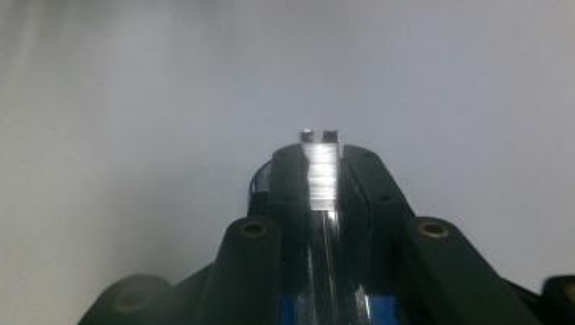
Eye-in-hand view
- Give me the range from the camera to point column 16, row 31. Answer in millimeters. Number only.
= 218
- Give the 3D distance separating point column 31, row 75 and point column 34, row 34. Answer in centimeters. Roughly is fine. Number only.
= 4
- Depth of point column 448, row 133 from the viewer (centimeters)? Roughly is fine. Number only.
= 17
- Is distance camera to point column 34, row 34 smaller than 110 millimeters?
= No.
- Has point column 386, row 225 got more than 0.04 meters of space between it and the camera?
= Yes.
